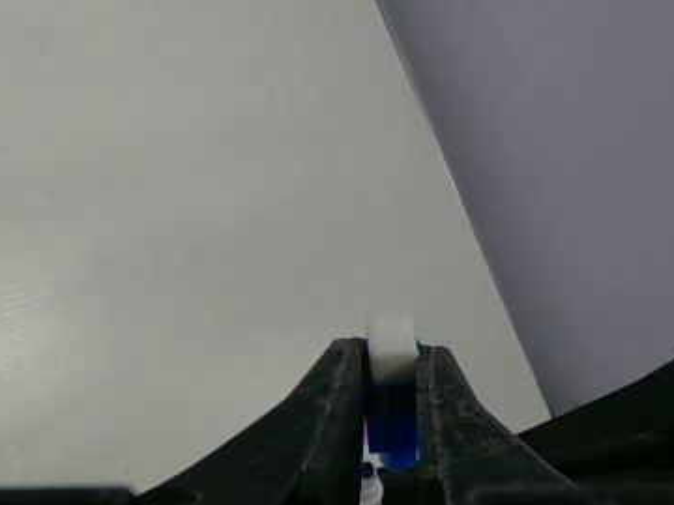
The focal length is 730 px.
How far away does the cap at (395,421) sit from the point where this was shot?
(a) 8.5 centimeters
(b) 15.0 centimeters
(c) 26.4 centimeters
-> (b) 15.0 centimeters
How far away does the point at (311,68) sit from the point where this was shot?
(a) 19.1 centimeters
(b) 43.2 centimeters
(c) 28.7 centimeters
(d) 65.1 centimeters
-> (d) 65.1 centimeters
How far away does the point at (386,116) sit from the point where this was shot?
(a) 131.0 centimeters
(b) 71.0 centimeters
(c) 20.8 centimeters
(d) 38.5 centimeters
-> (b) 71.0 centimeters
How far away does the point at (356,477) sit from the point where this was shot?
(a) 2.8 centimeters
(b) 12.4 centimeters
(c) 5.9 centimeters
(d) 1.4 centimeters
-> (b) 12.4 centimeters
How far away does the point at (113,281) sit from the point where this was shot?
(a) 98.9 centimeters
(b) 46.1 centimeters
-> (b) 46.1 centimeters
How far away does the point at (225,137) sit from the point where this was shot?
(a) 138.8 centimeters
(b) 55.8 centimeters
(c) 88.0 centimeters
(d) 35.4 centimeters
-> (b) 55.8 centimeters
